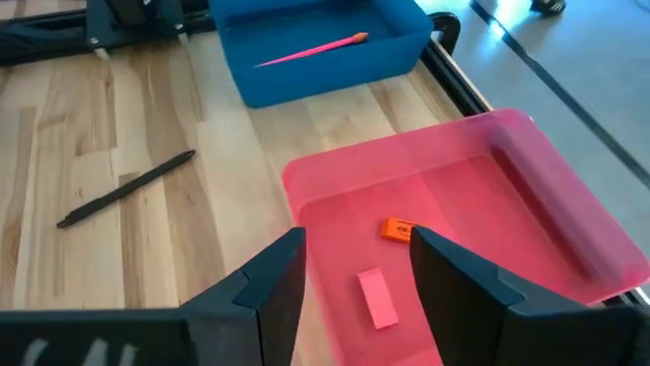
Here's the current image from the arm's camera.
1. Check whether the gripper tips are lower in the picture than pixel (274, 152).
Yes
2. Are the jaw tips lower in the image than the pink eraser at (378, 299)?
No
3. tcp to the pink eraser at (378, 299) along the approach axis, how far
About 14.0 cm
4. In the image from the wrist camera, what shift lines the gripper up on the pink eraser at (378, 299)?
3.0 cm to the right, then 14.2 cm down
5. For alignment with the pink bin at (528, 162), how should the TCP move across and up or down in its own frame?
20.4 cm to the right, then 4.8 cm down
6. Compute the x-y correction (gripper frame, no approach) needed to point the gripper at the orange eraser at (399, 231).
5.6 cm to the right, then 10.3 cm down
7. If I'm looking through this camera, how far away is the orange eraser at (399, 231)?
About 32.5 cm
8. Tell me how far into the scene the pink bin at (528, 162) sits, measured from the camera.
About 35.9 cm
